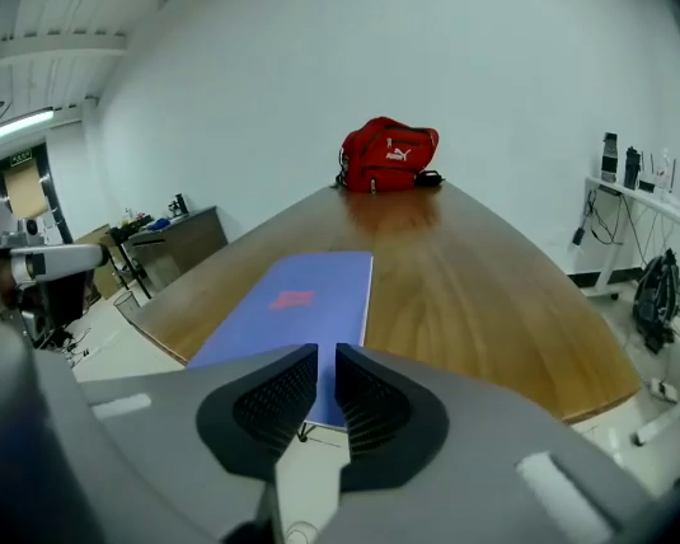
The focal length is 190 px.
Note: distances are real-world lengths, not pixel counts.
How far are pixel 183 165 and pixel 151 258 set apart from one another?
2.454 feet

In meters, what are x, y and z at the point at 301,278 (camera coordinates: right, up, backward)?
(-0.047, -0.009, -0.236)

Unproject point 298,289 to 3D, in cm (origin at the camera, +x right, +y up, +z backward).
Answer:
(-4.9, -2.0, -22.1)

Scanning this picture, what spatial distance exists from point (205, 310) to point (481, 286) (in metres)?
0.314

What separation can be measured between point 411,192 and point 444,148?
0.398 m

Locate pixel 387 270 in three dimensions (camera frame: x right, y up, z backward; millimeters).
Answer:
(57, 2, -231)

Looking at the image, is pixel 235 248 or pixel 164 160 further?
pixel 164 160

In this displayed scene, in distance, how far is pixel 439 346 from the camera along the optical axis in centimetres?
13.6

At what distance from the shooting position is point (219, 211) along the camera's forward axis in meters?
1.214

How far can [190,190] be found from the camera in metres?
1.175

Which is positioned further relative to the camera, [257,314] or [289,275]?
[289,275]

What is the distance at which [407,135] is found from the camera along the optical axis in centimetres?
59.3

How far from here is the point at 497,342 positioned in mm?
123

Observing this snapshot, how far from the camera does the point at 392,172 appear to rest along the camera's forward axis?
1.983ft

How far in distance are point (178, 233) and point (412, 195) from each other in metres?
1.310

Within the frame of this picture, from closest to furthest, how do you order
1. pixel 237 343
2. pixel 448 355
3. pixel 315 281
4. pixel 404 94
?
pixel 448 355 → pixel 237 343 → pixel 315 281 → pixel 404 94

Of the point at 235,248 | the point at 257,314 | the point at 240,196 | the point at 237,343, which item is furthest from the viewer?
the point at 240,196

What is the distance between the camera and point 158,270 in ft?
3.703

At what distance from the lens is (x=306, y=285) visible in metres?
0.225

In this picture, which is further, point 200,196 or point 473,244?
point 200,196

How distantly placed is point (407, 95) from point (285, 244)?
845 millimetres

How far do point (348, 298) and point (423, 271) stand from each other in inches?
3.75

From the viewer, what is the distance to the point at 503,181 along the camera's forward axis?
69.3 centimetres
